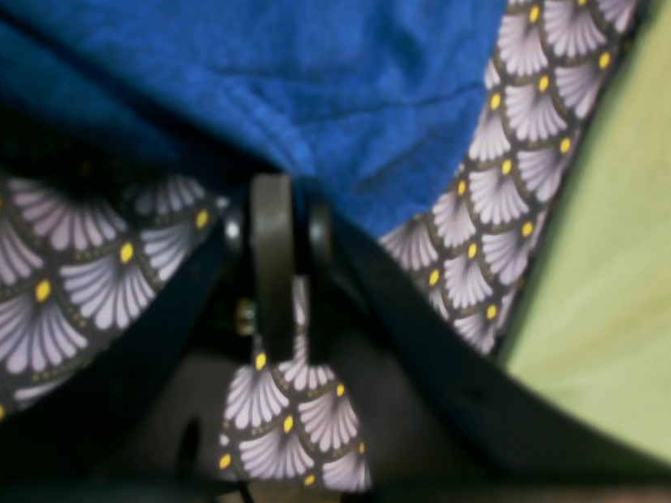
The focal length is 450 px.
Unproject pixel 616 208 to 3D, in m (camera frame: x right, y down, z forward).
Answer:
(0.138, -0.022, 0.234)

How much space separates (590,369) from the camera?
10.16 inches

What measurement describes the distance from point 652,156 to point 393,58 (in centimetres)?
16.7

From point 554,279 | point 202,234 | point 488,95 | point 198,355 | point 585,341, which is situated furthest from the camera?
point 585,341

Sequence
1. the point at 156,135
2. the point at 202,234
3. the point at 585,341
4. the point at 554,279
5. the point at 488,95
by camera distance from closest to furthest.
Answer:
the point at 156,135
the point at 202,234
the point at 488,95
the point at 554,279
the point at 585,341

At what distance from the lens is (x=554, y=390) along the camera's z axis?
9.70 inches

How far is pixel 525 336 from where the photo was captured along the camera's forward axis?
215mm

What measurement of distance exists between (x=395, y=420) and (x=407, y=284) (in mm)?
23

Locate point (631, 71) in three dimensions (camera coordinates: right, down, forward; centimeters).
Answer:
(13.5, -8.3, 21.6)

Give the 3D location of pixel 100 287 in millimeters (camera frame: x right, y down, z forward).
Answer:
(-75, 11, 137)

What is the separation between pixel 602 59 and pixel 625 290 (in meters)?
0.123

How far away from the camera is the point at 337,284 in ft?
0.279

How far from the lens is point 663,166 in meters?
0.245

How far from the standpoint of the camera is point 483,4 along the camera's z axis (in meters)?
0.168

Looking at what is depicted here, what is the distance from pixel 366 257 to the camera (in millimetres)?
89

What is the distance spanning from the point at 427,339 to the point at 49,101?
11.2cm

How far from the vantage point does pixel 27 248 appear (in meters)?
0.125

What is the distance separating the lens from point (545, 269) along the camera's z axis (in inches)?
8.43

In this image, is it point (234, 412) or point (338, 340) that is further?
point (234, 412)

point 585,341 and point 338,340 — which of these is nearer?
point 338,340

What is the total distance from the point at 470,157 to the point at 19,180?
164mm

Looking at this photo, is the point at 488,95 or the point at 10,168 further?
the point at 488,95

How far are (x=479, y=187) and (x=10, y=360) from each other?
0.185m
